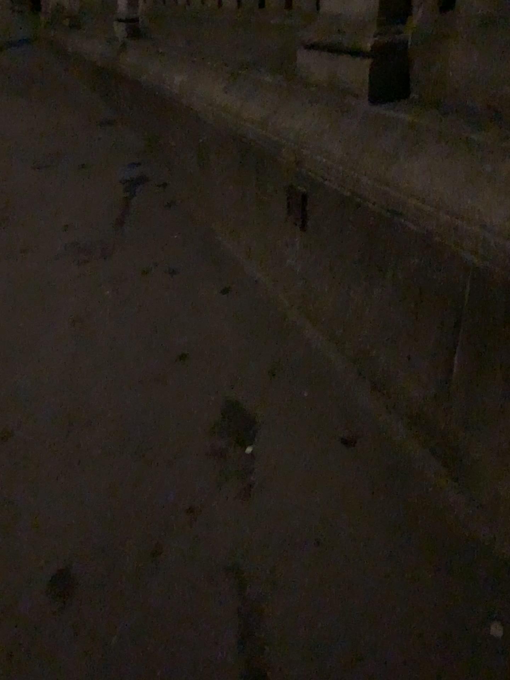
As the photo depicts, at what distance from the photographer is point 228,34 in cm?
296

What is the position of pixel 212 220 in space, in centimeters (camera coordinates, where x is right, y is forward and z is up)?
(-20, 274, 55)

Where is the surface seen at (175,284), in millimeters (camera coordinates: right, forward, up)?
(-345, 2475, 213)

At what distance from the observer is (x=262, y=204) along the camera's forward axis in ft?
7.09

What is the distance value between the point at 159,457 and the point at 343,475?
533 mm

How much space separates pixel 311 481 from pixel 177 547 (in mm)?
396

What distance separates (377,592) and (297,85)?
4.98 feet

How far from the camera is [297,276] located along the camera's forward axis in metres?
2.04

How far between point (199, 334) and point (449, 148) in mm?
1170

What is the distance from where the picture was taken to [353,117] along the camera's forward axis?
1.58m

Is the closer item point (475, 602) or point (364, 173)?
point (475, 602)

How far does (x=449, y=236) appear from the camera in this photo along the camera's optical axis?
3.88ft

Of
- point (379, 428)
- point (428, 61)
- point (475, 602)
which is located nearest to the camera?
point (475, 602)

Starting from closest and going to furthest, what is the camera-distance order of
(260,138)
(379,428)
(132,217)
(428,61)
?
1. (428,61)
2. (379,428)
3. (260,138)
4. (132,217)

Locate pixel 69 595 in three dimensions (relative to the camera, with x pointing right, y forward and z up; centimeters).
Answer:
(-43, 132, -62)

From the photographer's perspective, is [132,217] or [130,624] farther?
[132,217]

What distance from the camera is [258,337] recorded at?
83.3 inches

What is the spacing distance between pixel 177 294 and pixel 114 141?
240 cm

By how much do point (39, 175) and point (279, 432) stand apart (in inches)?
116

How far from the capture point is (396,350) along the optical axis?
1521 mm

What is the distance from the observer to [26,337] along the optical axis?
222cm

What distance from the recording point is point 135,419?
179cm

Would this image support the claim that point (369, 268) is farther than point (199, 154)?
No
